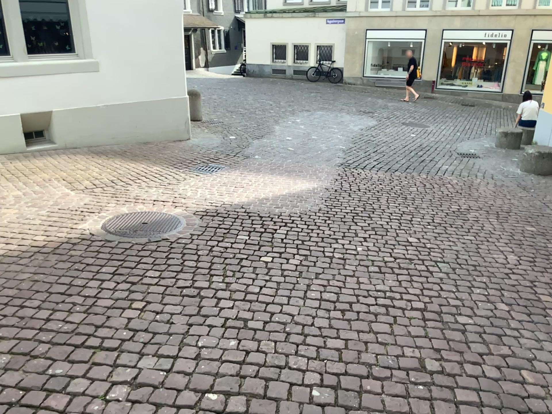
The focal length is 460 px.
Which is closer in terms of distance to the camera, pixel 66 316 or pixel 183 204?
pixel 66 316

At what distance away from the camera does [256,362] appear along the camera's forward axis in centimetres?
234

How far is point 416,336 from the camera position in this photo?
263 cm

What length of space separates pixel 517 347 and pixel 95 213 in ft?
12.3

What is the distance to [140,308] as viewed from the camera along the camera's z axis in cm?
281

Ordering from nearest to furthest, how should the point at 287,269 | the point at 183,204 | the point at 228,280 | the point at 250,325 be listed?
the point at 250,325
the point at 228,280
the point at 287,269
the point at 183,204

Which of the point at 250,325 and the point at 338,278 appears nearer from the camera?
the point at 250,325

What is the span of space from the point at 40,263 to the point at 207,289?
50.8 inches

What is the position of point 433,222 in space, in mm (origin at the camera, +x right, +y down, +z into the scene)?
(1713, 157, 4840)

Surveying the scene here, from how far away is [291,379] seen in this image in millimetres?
2221

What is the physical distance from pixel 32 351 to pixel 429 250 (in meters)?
3.14

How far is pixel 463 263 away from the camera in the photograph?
379 cm

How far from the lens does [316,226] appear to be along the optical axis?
452 cm

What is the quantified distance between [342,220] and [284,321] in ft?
7.16

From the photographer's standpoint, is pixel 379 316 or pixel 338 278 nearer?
pixel 379 316

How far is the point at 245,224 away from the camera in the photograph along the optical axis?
4.46m

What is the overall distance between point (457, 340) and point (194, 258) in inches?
77.2

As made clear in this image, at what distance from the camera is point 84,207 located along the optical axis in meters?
4.72

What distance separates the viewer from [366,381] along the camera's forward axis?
2225 mm

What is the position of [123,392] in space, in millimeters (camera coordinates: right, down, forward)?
(-674, 841, 2078)

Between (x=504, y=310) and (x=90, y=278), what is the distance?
9.19ft

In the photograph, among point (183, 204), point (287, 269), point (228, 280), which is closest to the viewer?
point (228, 280)

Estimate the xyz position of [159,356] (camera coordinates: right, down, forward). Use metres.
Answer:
(-0.58, 0.76, 2.36)
